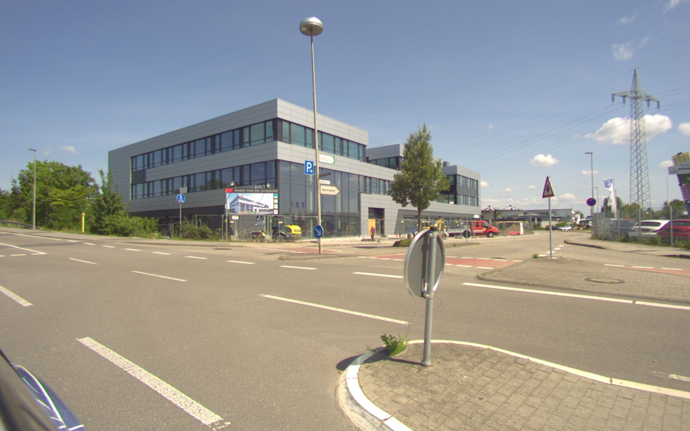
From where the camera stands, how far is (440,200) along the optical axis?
23.3m

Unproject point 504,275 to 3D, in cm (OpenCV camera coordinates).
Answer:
(383, 141, 893)

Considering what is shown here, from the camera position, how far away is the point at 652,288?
747 cm

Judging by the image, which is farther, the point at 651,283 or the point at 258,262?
the point at 258,262

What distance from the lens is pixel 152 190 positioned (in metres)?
54.3

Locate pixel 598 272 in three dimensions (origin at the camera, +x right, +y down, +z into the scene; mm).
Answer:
(6553, 1422, 9669)

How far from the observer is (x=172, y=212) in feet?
165

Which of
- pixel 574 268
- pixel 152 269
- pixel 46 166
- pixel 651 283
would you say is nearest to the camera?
pixel 651 283

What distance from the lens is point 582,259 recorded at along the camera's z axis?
12.7m

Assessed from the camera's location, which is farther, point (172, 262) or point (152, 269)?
point (172, 262)

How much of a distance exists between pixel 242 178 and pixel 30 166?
26789mm

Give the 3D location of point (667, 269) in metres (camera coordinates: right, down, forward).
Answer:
(9.06, 1.47, 10.54)

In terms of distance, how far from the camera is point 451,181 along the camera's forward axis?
861 inches

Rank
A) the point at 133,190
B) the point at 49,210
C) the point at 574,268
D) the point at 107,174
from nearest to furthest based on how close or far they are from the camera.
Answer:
1. the point at 574,268
2. the point at 107,174
3. the point at 49,210
4. the point at 133,190

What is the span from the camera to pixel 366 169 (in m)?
52.4

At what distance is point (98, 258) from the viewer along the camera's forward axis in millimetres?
15248

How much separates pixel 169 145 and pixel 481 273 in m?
51.6

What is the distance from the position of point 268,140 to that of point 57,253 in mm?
24446

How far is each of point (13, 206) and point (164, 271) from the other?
5464 centimetres

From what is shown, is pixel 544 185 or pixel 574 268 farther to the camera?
pixel 544 185

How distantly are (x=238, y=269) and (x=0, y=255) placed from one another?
1377cm

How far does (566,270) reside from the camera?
9.90 m

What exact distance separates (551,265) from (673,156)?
34284 millimetres
